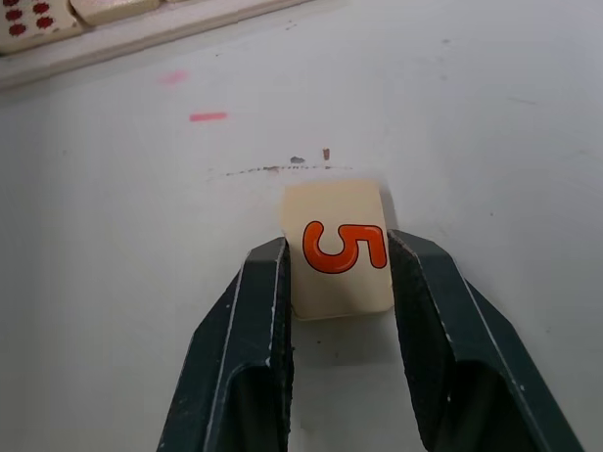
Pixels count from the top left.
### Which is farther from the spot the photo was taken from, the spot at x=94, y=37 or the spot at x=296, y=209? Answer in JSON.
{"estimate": "spot at x=94, y=37"}

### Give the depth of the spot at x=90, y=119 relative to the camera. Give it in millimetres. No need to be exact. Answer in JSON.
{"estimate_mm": 117}

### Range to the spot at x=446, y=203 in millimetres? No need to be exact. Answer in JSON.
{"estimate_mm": 109}

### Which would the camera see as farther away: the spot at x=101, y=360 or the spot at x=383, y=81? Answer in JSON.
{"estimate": "spot at x=383, y=81"}

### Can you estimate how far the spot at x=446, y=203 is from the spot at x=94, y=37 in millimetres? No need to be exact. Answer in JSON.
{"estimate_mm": 124}

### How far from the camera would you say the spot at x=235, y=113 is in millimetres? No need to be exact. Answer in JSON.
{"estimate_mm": 119}

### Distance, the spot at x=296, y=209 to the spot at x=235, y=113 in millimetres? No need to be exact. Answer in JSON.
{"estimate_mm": 40}

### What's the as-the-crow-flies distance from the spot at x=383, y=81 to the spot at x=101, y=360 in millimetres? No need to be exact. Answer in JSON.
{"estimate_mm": 114}

